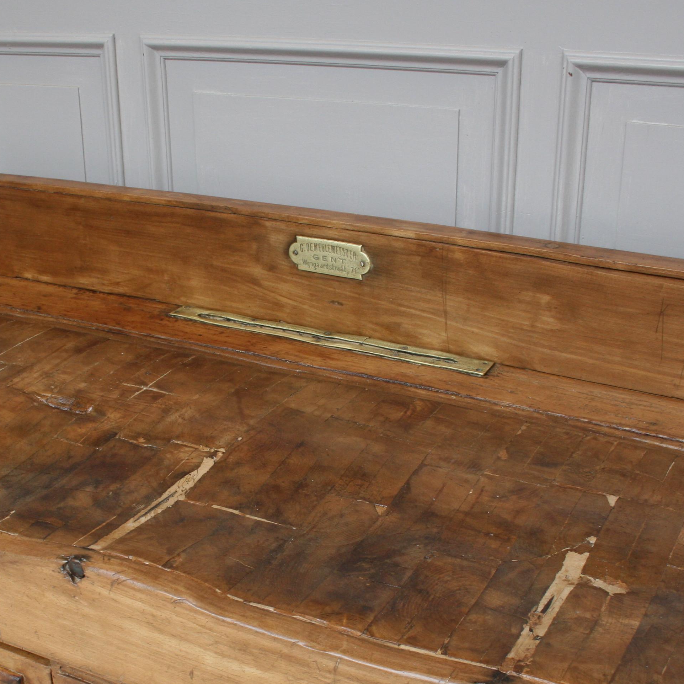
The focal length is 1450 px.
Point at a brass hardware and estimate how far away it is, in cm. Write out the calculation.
Position in the image: (337, 341)
Edge pixels: (174, 311), (489, 369)
Apparent size = sqrt((489 - 174)^2 + (369 - 311)^2) = 320 px
Real size ≈ 36.3 cm
Distance = focal length * real size / apparent size = 1450 * 36.3 / 320 = 164.5 cm
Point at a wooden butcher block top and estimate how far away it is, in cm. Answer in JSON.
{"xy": [376, 474], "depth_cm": 139.5}
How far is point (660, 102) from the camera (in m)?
1.576
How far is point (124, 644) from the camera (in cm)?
130.0
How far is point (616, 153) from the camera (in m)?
1.617
